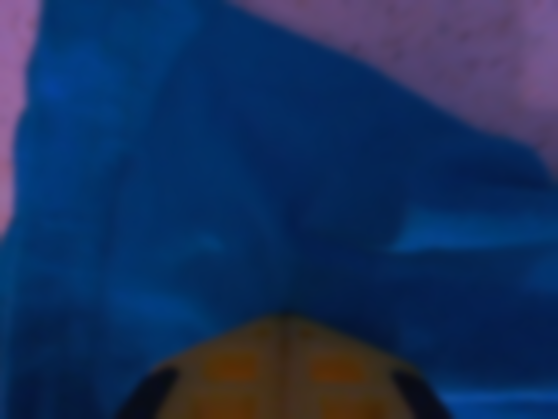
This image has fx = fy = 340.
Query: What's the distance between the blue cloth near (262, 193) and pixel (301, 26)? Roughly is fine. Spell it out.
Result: Four centimetres.
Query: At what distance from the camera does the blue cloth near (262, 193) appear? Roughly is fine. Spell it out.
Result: Nine centimetres.
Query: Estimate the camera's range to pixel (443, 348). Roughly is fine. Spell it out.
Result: Eight centimetres.
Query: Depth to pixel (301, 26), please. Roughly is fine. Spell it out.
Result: Eight centimetres.
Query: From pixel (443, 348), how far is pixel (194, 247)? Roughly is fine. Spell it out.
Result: Seven centimetres.
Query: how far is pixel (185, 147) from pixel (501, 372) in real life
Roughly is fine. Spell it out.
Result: Ten centimetres.
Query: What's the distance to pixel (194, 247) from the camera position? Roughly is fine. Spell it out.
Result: Ten centimetres.
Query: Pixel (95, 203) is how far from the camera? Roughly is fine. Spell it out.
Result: Ten centimetres.
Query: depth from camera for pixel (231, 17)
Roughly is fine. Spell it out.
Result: Eight centimetres.
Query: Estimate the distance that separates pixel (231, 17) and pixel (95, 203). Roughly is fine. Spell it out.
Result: Seven centimetres.
